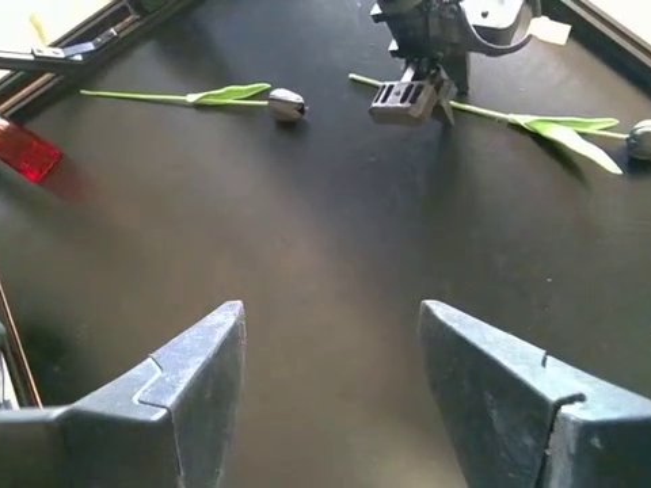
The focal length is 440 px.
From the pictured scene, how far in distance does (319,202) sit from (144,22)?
383mm

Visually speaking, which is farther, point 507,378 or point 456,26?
point 456,26

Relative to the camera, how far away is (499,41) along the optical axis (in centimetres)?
37.0

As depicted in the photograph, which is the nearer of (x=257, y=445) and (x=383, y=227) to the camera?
(x=257, y=445)

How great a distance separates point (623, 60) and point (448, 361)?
1.730 ft

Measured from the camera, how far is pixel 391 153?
0.490 metres

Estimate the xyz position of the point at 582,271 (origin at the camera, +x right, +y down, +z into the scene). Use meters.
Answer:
(0.238, 0.026, 0.421)

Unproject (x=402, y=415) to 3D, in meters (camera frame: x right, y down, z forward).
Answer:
(0.069, 0.156, 0.405)

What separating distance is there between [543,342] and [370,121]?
0.289m

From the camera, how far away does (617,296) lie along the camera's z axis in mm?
409

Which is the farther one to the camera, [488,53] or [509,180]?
[509,180]

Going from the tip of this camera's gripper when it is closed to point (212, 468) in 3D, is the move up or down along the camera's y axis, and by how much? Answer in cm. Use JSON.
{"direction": "down", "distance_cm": 2.1}

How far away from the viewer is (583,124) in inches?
17.89

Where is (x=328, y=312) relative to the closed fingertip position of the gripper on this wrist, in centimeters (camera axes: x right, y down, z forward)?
(-0.1, 5.0, 33.6)

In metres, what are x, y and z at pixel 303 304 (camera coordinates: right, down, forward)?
(-0.024, 0.062, 0.452)

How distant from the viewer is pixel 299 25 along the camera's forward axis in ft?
1.872

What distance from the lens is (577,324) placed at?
1.336 feet

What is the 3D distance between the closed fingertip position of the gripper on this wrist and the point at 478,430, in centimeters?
4.0

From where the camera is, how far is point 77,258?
51.6 centimetres

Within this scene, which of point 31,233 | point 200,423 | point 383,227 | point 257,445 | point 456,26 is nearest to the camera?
point 200,423

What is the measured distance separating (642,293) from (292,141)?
1.238 feet

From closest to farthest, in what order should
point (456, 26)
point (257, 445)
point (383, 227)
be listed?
point (456, 26), point (257, 445), point (383, 227)

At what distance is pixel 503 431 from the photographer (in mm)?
74

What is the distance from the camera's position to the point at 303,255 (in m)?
0.469

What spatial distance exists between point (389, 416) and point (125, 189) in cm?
40.4

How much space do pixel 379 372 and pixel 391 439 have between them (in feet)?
0.196

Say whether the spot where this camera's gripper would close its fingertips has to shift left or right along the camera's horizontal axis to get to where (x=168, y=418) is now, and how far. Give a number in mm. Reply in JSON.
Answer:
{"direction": "left", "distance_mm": 24}
